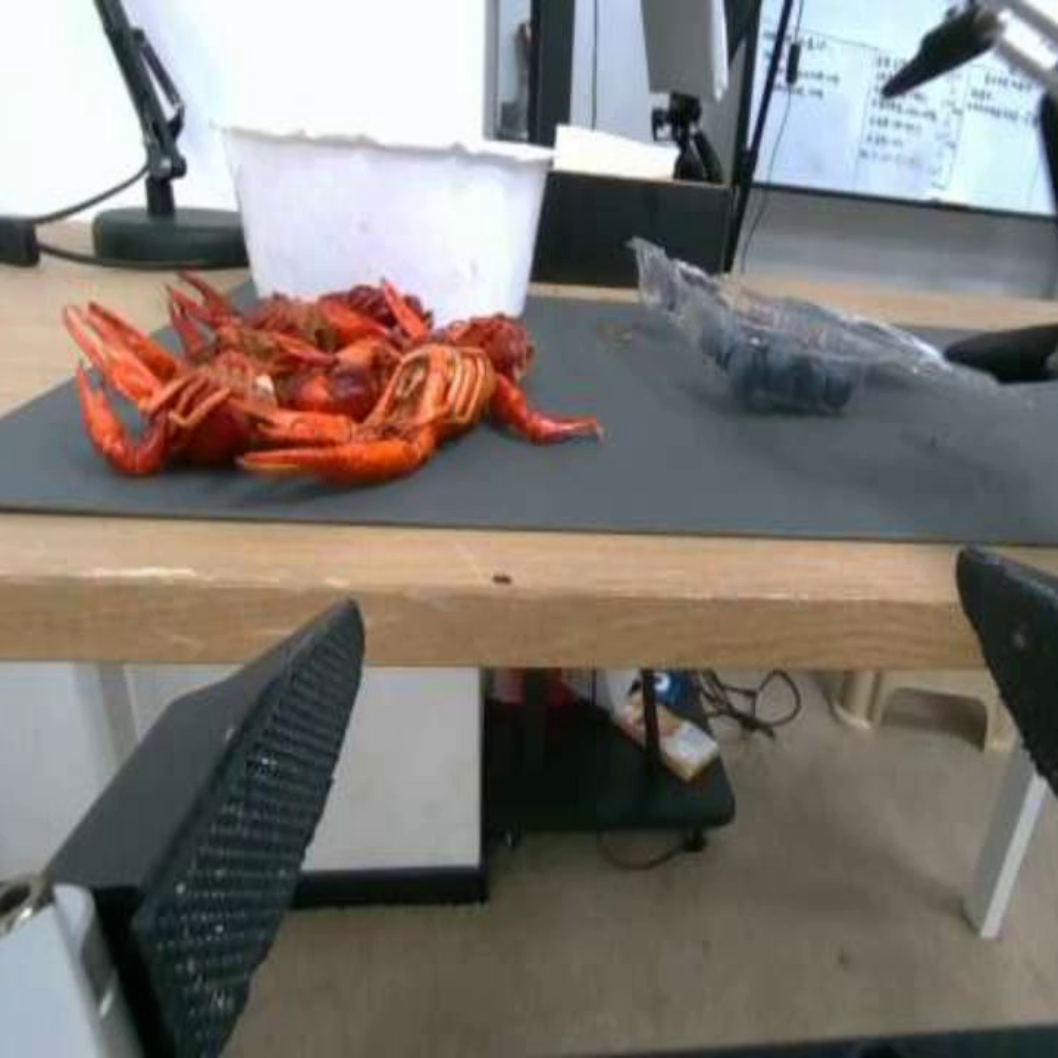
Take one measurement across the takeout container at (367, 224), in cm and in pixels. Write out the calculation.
True size ≈ 18.6 cm
Edges: (243, 217), (535, 235)
Size in pixels = √((535 - 243)² + (235 - 217)²) = 293 px
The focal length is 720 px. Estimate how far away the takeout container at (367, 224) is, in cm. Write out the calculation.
Depth = focal length · true size / size in pixels = 720 · 18.6 / 293 = 45.7 cm
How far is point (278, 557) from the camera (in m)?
0.227
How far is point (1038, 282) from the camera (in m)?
2.970
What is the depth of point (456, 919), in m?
1.099
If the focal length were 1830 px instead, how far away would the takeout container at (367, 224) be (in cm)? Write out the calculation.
Depth = focal length · true size / size in pixels = 1830 · 18.6 / 293 = 116.2 cm
